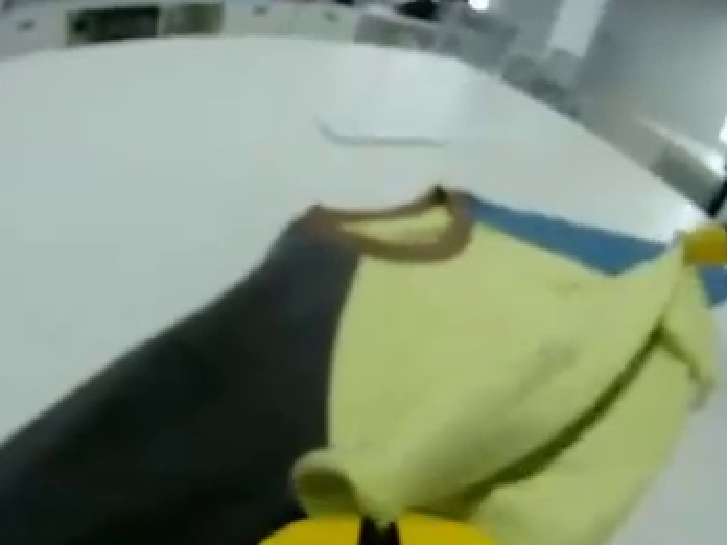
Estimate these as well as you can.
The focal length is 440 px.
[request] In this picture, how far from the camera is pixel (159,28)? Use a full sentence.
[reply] From the lens, pixel (159,28) is about 2515 millimetres away.
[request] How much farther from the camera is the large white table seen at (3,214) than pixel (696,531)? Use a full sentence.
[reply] The depth offset of the large white table seen at (3,214) relative to pixel (696,531) is 79 millimetres.
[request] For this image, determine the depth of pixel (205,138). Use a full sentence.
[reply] In this image, the depth of pixel (205,138) is roughly 387 millimetres.
